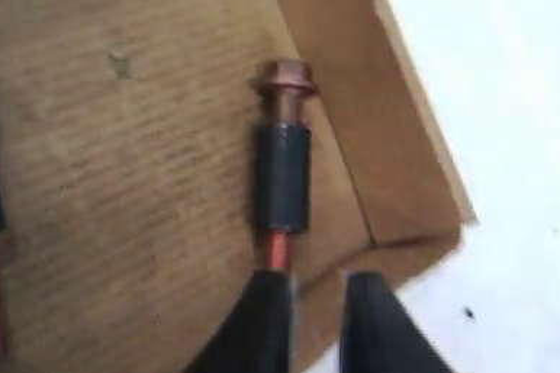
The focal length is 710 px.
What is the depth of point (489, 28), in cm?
31.2
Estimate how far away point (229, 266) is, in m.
0.217
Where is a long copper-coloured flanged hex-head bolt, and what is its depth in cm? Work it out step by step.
Pixel: (285, 83)
Opposite edges: (256, 166), (308, 166)
Span in pixels = 308 − 256 = 52 px
Actual span ≈ 1.6 cm
Distance from the camera = focal length × actual span ÷ span in pixels = 710 × 1.6 ÷ 52 = 21.8 cm
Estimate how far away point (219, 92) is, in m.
0.226
